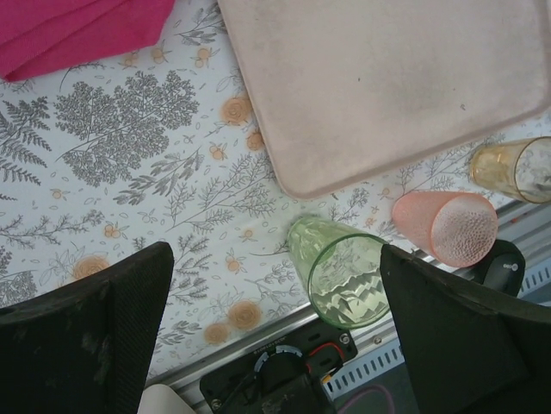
(1) How far sideways must you move the gripper to be aligned with the magenta cloth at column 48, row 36? Use a full sentence.
Solution: I need to move sideways to line up with the magenta cloth, and the move is 21.3 cm to the left.
(2) Which way, and how far, should the hand shift sideways to be centered on the pale pink tray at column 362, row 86? Use a full sentence.
Solution: In the left-right direction, the pale pink tray is displaced from the claw by 10.0 cm to the right.
(3) Tell me how much farther the gripper must advance to line up with the pale pink tray. Use a full sentence.
Solution: Moving straight along its axis, the tool tip reaches the level of the pale pink tray after 27.7 cm.
(4) Would moving the gripper 10 cm in its pointing direction leave it still before the magenta cloth? (yes/no)
Solution: yes
